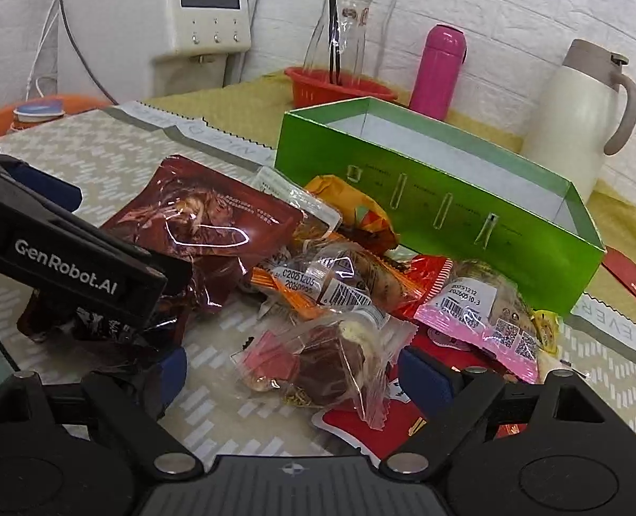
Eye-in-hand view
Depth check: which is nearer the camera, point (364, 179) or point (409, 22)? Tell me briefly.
Point (364, 179), by the look of it.
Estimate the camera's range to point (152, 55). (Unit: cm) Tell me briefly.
About 59.8cm.
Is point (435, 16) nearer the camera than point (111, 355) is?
no
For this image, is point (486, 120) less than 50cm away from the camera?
no
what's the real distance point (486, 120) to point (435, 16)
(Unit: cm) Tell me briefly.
approx 20.2cm
